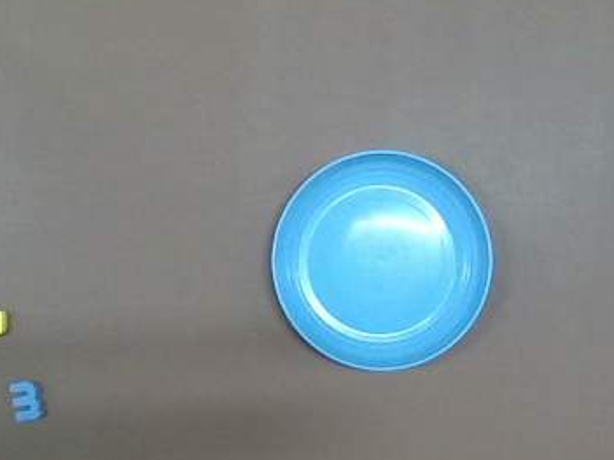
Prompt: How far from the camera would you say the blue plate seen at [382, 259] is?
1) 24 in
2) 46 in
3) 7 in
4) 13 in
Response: 1

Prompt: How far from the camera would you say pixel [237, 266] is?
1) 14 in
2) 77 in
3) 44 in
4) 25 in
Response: 4

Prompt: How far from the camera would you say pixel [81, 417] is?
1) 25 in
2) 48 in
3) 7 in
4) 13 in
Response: 1

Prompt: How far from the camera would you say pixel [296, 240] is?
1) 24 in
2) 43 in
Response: 1

